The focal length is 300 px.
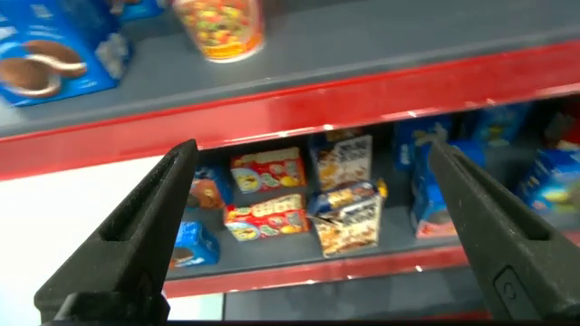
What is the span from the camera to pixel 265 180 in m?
0.626

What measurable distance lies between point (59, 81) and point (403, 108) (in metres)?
0.299

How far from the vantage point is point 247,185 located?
63.6 centimetres

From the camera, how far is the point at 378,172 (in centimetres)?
63.1

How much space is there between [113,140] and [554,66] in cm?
36.0

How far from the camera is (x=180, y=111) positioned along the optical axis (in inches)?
9.53

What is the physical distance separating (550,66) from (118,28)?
1.254 feet

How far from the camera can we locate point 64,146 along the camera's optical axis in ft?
0.840

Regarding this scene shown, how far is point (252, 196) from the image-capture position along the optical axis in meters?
0.646

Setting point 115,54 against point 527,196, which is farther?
point 527,196

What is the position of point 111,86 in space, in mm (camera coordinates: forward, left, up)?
(270, 165, 73)

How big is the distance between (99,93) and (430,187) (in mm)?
451

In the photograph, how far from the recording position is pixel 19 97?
0.876ft

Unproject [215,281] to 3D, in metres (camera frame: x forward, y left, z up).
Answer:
(0.566, 0.144, -0.221)

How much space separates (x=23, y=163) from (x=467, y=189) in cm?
34.2

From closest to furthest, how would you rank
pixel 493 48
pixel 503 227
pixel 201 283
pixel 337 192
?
pixel 503 227, pixel 493 48, pixel 337 192, pixel 201 283

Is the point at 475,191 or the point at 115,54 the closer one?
the point at 475,191

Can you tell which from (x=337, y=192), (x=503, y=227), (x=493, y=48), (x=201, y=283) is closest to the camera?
(x=503, y=227)

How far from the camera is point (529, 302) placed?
7.2 centimetres

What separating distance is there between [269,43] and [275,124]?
0.087m

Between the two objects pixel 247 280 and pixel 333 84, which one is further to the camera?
pixel 247 280

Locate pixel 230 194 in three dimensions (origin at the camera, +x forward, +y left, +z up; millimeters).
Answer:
(646, 130, -62)

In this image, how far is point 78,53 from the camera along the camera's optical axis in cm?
24.6
